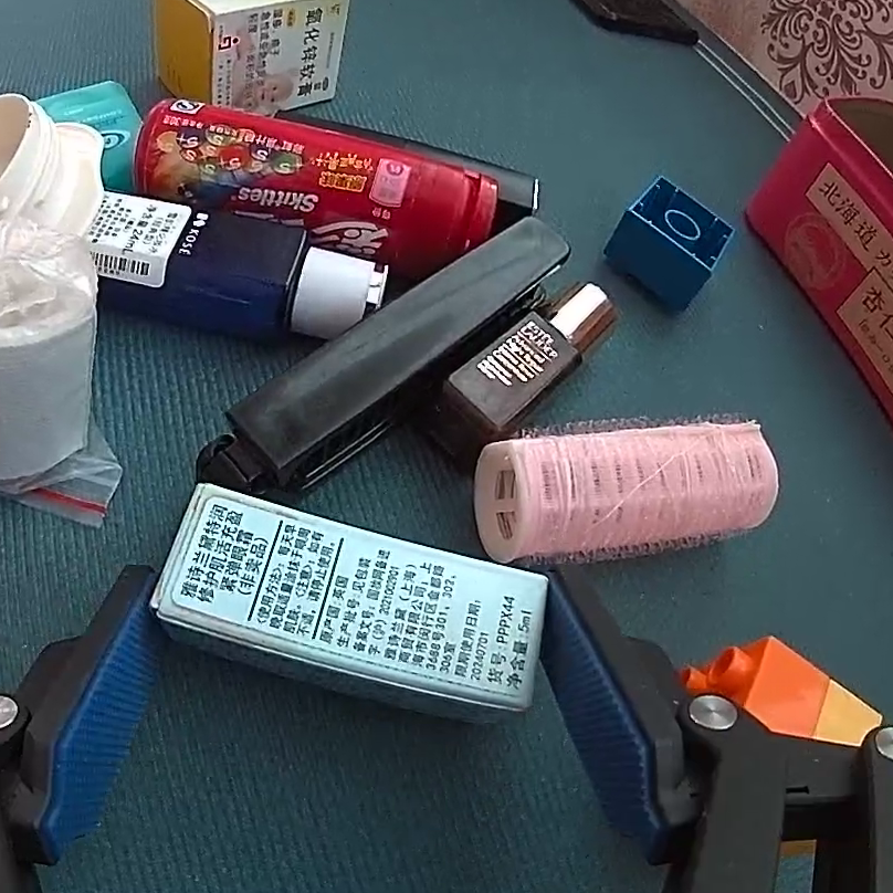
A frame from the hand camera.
Edge to edge, the brown bottle spans 1.7 centimeters.
Depth-wise, of the brown bottle and the blue box at (666, 243), the nearer is the brown bottle.
